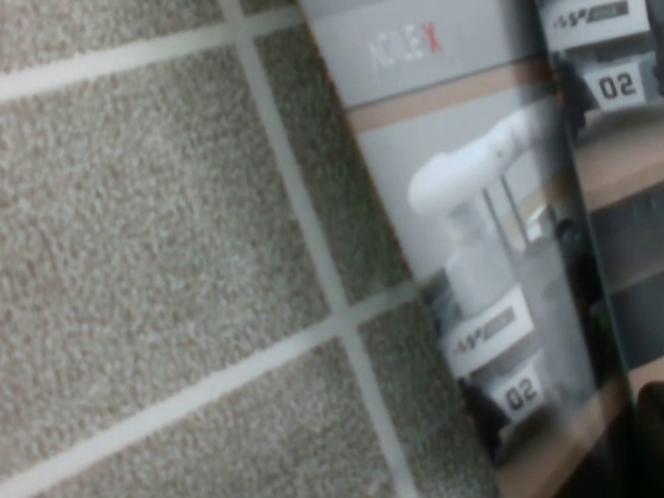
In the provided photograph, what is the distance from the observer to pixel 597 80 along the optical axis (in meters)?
0.105

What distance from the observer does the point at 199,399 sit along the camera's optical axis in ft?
0.291

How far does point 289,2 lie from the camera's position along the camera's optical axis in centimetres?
9.7

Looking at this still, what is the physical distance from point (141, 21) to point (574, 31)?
0.050 meters

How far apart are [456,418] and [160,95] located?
0.052 m

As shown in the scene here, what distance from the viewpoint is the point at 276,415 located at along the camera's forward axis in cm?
9.3

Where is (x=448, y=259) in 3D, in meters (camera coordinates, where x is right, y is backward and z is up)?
(0.013, -0.099, -0.001)

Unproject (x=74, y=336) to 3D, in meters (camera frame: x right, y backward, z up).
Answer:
(-0.024, -0.082, -0.008)

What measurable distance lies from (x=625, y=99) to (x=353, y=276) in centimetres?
4.0

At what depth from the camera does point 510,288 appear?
102mm

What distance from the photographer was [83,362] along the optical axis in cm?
8.3

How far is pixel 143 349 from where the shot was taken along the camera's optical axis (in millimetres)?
86

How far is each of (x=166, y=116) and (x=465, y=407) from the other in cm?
4.9

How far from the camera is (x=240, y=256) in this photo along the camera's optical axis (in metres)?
0.092

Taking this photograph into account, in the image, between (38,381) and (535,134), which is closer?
(38,381)

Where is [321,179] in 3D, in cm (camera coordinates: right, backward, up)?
(-0.1, -9.8, 0.8)

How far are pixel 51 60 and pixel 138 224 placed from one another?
17 mm

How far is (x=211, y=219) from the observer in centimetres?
9.0

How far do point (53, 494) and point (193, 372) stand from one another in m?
0.017
